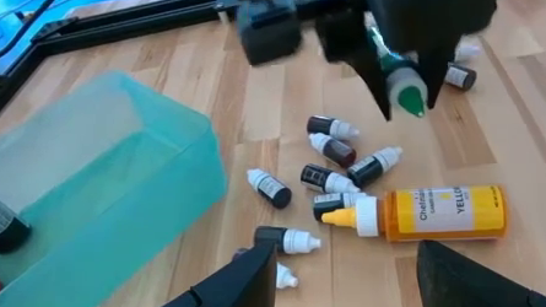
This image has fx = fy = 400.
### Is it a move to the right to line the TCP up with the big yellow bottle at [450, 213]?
Yep.

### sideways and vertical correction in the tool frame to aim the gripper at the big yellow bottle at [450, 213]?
Right by 7.6 cm / down by 4.3 cm.

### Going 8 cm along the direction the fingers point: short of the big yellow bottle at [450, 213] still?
Yep.

